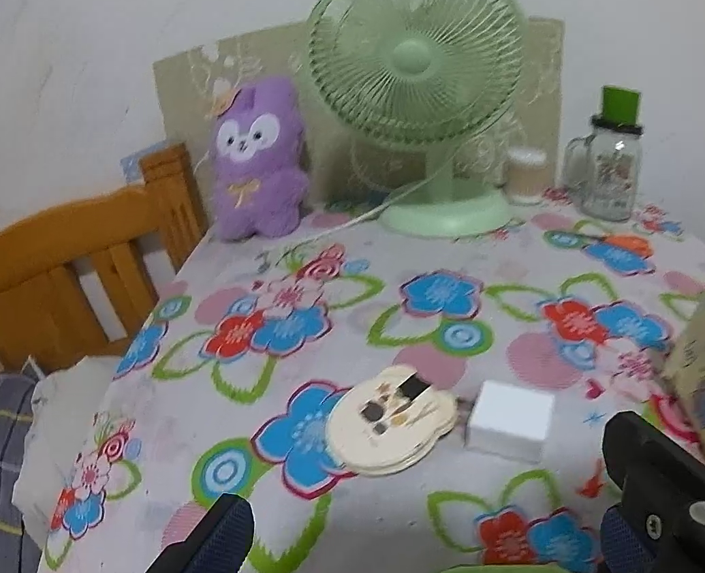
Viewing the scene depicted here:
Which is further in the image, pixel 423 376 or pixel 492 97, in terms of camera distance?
pixel 492 97

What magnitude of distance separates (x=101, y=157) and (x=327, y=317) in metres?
0.521

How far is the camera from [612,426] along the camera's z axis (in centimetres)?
8.6

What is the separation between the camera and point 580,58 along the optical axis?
50.1 centimetres

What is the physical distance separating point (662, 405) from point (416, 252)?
0.950 feet

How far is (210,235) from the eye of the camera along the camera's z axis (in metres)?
0.601

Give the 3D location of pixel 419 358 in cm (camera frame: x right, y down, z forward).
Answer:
(4.9, 5.3, 30.3)

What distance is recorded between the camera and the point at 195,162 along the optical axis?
60.2 cm

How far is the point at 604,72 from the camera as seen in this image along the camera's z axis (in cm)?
50.6

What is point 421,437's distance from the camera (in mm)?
217

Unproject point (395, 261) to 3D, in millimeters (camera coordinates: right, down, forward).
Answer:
(44, -27, 437)

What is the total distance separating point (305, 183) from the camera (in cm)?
54.2

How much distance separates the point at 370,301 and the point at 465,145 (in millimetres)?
344

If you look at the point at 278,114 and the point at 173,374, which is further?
the point at 278,114

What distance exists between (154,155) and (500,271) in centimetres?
50.1

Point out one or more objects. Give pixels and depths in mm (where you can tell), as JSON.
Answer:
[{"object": "small white box", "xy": [512, 421], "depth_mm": 211}, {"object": "wooden headboard", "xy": [45, 285]}, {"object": "glass jar", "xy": [611, 165]}, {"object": "purple plush", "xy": [260, 159], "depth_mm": 509}, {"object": "green desk fan", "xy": [417, 73], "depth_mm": 347}, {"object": "small cup", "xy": [526, 176], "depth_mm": 527}]

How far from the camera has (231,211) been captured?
53.4cm

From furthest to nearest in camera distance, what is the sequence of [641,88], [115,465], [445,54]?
1. [641,88]
2. [445,54]
3. [115,465]
